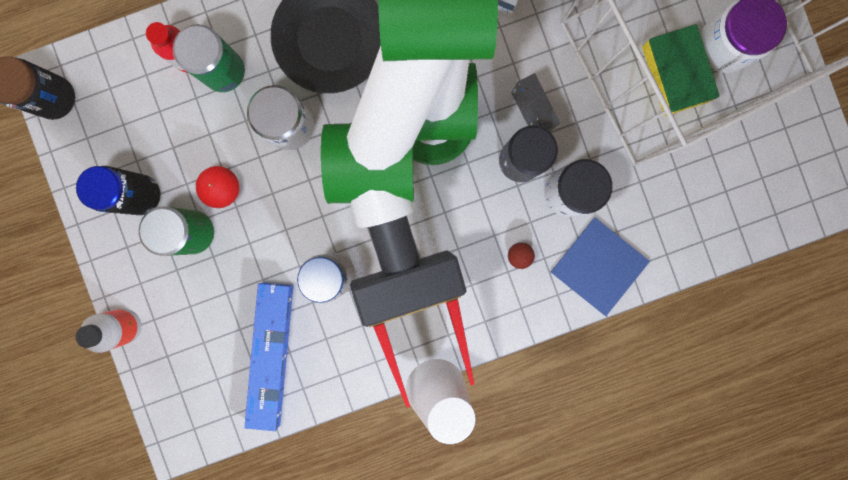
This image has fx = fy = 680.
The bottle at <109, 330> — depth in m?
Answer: 0.933 metres
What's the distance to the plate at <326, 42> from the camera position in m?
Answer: 1.019 metres
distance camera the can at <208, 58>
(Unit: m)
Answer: 0.901 metres
